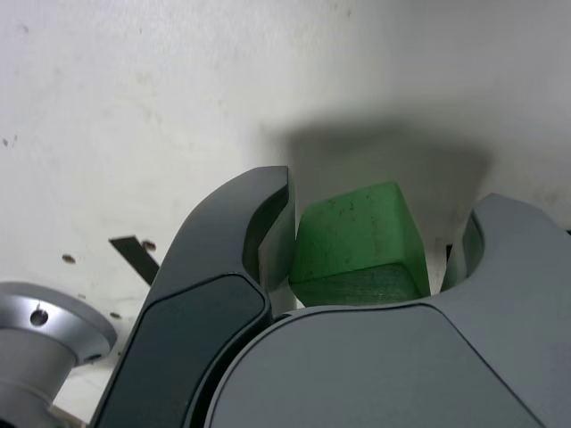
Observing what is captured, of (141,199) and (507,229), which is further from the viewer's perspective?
(141,199)

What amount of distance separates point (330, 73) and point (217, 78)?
43mm

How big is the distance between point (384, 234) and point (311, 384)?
5.8 cm

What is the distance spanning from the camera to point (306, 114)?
141 mm

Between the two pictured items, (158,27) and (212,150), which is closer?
(158,27)

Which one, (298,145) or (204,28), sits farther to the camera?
(298,145)

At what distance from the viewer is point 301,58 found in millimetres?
125

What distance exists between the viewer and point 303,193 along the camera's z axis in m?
0.17

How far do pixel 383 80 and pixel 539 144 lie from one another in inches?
2.79

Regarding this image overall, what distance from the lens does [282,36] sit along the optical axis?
0.12m

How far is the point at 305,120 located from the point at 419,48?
0.159 feet

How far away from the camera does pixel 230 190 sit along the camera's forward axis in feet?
0.34

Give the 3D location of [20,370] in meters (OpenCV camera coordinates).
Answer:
(-0.182, 0.108, 0.239)

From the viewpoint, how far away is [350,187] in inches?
6.44

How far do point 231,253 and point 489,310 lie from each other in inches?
2.10

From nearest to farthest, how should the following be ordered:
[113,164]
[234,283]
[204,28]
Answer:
[234,283]
[204,28]
[113,164]

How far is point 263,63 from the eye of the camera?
0.13 metres

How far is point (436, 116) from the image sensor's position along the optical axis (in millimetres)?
135

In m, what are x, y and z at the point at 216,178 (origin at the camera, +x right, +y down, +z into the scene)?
(-0.032, -0.017, 0.169)

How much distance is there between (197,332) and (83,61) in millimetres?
123

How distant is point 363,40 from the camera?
0.391 ft

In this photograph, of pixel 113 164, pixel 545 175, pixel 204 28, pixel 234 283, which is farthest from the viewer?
pixel 113 164

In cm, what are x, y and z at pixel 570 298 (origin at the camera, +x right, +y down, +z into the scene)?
(5.2, 1.5, 6.2)
